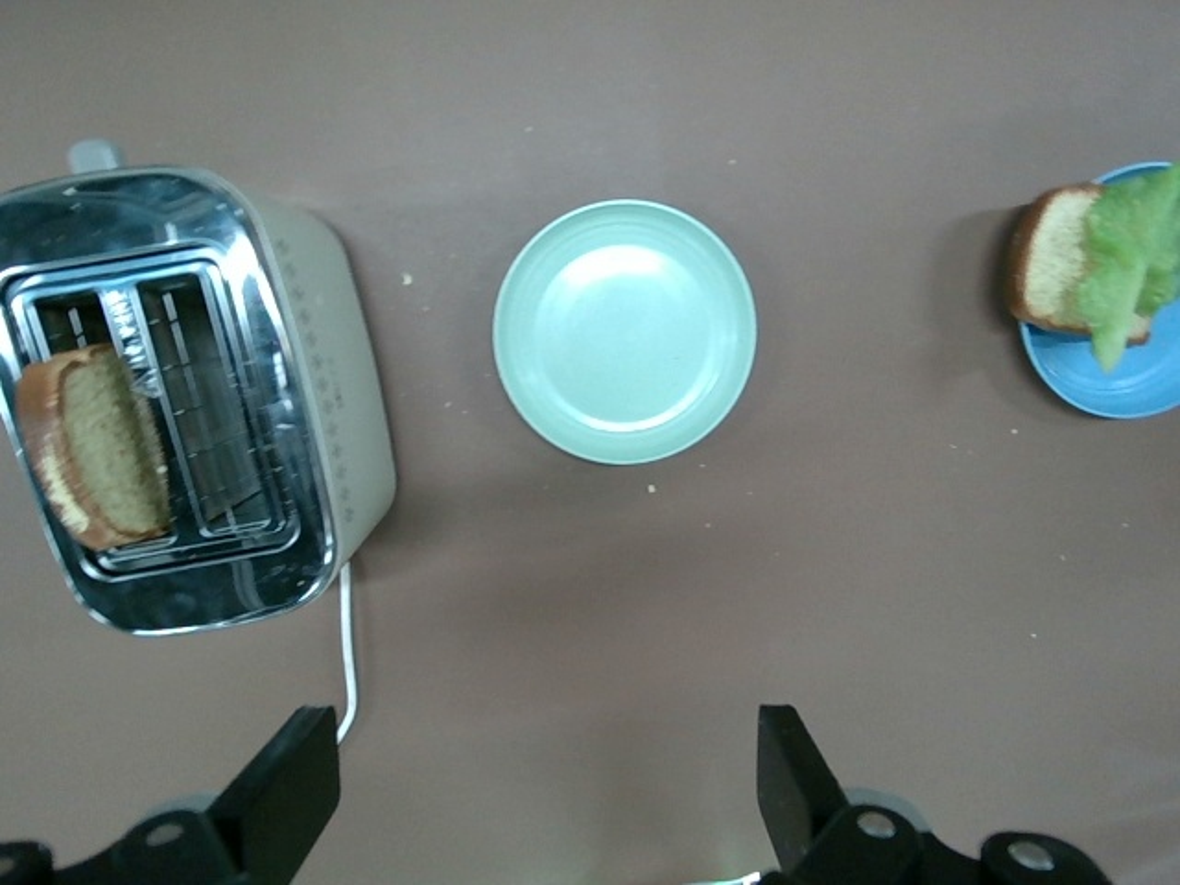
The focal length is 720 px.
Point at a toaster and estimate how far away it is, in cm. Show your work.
Location: (218, 290)
Edges: (144, 165), (235, 621)
Span in the image = √((235 − 144)² + (621 − 165)²) = 465 px
True span ≈ 24.5 cm
Distance = focal length × true span / span in the image = 720 × 24.5 / 465 = 37.9 cm
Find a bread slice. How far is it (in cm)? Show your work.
Location: (87, 428)
Edges: (69, 353), (117, 544)
Span in the image = √((117 − 69)² + (544 − 353)²) = 197 px
True span ≈ 9.9 cm
Distance = focal length × true span / span in the image = 720 × 9.9 / 197 = 36.2 cm
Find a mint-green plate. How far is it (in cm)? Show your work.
Location: (624, 336)
Edges: (625, 201), (625, 463)
Span in the image = 463 − 201 = 262 px
True span ≈ 19.9 cm
Distance = focal length × true span / span in the image = 720 × 19.9 / 262 = 54.7 cm
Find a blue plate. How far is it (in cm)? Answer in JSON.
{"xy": [1140, 388], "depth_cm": 58.8}
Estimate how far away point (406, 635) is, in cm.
60.4
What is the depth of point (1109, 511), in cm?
62.4
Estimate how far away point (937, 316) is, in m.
0.580
